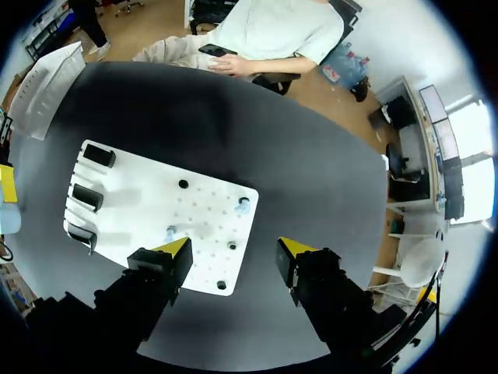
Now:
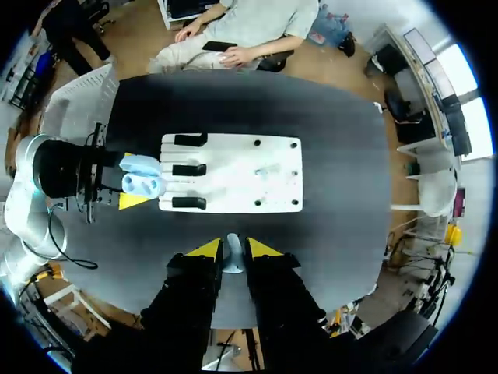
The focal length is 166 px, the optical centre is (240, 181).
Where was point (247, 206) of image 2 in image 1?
hidden
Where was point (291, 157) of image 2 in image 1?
[234, 218]
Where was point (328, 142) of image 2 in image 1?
[306, 204]
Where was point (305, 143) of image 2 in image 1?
[266, 199]
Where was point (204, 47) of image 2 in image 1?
[200, 49]
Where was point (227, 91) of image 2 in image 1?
[176, 96]
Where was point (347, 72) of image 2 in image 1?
[352, 116]
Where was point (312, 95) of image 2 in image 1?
[301, 127]
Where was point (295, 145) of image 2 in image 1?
[246, 200]
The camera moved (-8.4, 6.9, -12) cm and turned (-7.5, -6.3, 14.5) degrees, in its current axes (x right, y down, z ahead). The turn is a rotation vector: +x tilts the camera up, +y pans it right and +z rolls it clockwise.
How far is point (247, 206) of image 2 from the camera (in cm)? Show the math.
In image 1: hidden, so can't triangulate
Estimated depth ≈ 32.2 cm
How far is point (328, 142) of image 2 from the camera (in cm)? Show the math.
In image 1: (306, 204)
Lens distortion: too large to triangulate
Estimated depth ≈ 35.5 cm
